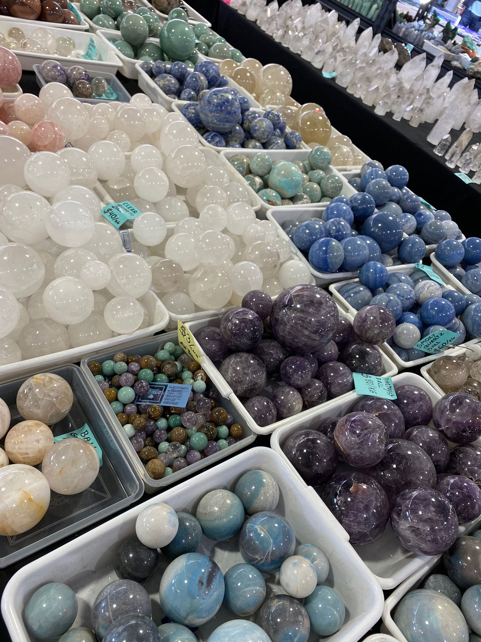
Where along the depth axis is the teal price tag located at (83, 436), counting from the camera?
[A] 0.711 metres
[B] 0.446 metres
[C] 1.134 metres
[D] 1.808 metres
[A]
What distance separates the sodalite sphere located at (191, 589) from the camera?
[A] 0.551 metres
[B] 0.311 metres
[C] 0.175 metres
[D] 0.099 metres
[A]
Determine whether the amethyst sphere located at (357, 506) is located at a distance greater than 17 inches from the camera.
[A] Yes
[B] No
[A]
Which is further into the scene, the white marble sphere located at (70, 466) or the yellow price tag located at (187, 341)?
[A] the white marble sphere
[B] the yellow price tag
[B]
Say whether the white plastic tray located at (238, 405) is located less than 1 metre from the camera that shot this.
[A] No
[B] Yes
[B]
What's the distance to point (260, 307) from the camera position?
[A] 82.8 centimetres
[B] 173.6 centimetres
[A]
